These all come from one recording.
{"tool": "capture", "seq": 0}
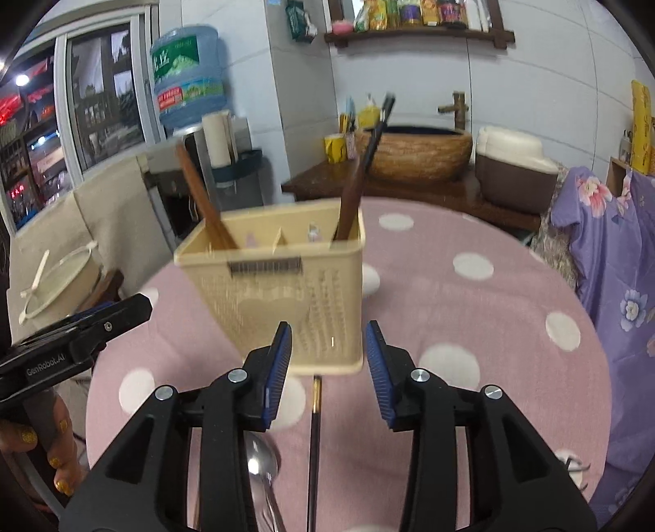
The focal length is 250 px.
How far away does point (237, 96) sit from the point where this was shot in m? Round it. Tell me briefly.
Seen from the camera, point (237, 96) lies at a depth of 0.73m.

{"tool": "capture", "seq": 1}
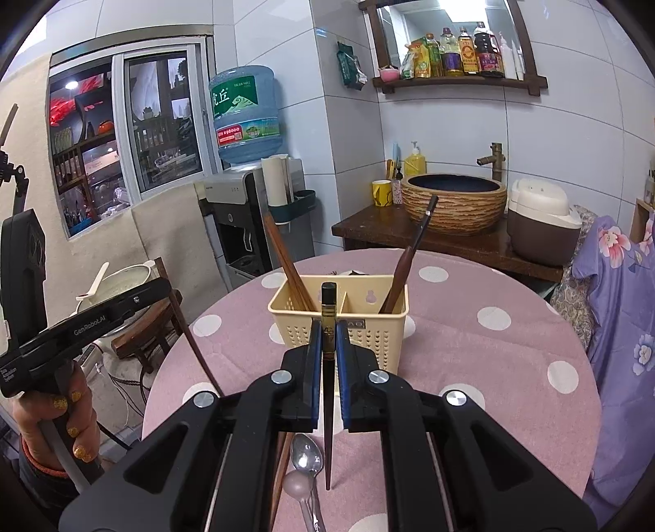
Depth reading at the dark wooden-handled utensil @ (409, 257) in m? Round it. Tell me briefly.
From the lens, the dark wooden-handled utensil @ (409, 257) is about 0.25m away.

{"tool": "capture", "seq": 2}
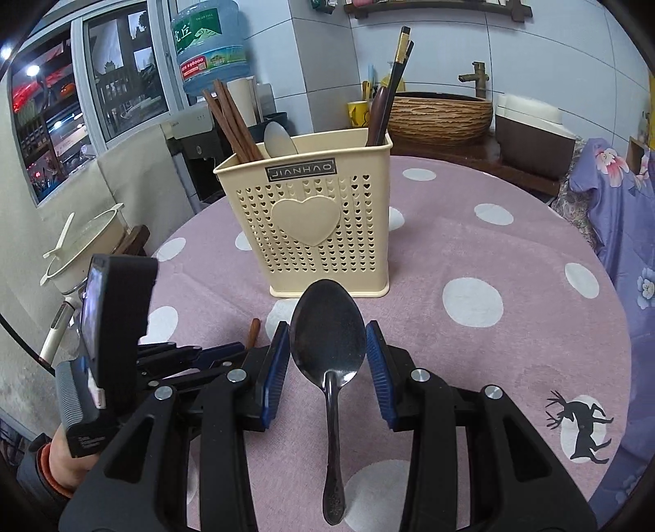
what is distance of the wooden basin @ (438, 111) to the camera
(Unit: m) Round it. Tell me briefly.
The wooden basin @ (438, 111) has a depth from the camera of 0.52m.

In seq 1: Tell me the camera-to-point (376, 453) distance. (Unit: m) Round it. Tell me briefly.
Point (376, 453) lies at roughly 0.23m from the camera.

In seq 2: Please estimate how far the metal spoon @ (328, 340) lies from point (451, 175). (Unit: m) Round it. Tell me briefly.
distance from the metal spoon @ (328, 340) to point (451, 175) is roughly 0.48m

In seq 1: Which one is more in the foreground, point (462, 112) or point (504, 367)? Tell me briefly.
Of point (462, 112) and point (504, 367), the shallower in depth is point (504, 367).

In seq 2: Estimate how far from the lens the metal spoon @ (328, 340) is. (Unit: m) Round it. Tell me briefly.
The distance between the lens and the metal spoon @ (328, 340) is 0.11m.

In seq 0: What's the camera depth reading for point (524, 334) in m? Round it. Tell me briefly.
The estimated depth of point (524, 334) from the camera is 0.23m.

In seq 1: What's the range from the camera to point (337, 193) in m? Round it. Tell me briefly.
The z-distance from the camera to point (337, 193) is 0.92m.

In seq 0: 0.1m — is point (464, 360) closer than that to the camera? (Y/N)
N

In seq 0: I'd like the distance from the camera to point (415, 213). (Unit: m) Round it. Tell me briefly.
Along the camera's viewing axis, point (415, 213) is 0.51m out.

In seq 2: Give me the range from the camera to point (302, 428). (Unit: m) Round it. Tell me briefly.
Point (302, 428) has a depth from the camera of 0.17m.

